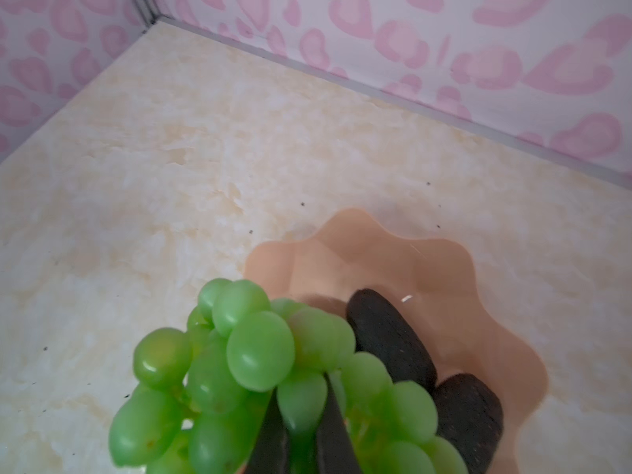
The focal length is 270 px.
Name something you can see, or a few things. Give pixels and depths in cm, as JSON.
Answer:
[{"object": "fruit bowl", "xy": [394, 254], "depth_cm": 25.9}]

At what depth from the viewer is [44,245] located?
0.335 m

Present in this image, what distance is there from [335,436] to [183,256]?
0.304 metres

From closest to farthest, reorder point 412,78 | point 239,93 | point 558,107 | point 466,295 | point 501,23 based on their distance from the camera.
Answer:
point 466,295
point 501,23
point 558,107
point 412,78
point 239,93

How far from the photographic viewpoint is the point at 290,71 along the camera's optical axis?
43.2cm

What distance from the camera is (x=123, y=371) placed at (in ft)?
0.894

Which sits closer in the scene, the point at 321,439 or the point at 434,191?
the point at 321,439

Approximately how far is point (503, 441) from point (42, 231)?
1.804ft

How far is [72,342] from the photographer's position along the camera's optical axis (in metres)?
0.286

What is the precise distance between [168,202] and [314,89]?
0.268 m

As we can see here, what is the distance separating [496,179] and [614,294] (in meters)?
0.150

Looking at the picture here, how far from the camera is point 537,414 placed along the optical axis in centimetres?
24.4

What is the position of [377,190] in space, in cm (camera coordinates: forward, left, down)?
(33.8, -7.5, -5.4)

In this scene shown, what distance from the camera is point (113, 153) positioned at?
0.389 m

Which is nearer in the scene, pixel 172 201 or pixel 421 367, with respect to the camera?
pixel 421 367

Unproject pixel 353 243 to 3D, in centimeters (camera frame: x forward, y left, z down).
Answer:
(26.3, -3.6, 0.6)

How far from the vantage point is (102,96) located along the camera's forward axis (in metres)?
0.441

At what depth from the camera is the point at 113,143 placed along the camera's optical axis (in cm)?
39.6
